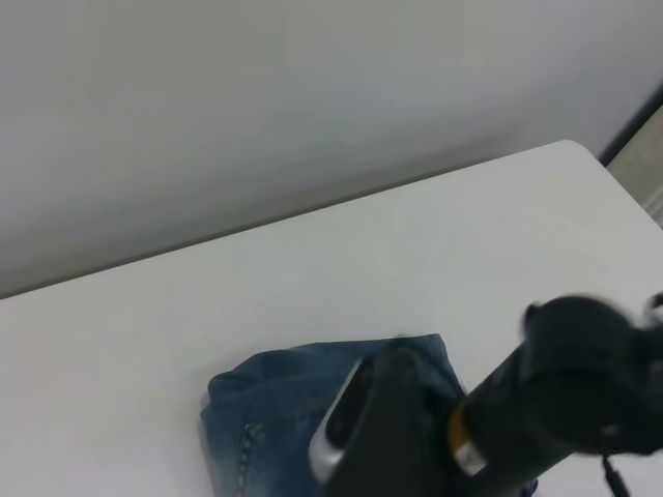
Question: Please determine whether the point at (328, 196) is closer to the camera than the point at (292, 29).
Answer: no

Question: What's the depth to the point at (81, 106)? Tell me briefly.
Answer: I'd estimate 553 mm.

Question: what depth is the point at (12, 46) at
Tell me briefly.
Answer: Maybe 481 mm.

Question: Tell me the distance from the viewpoint to the point at (221, 90). Tell me briefly.
Answer: Depth: 617 mm.

Question: Give me the range from the camera to the point at (609, 292). Tell me briefly.
Answer: It's roughly 794 mm from the lens.

Question: How far apart are the point at (12, 46) and the point at (292, 29) in real space, point to point? Tell me briefly.
Answer: Straight line: 239 mm.

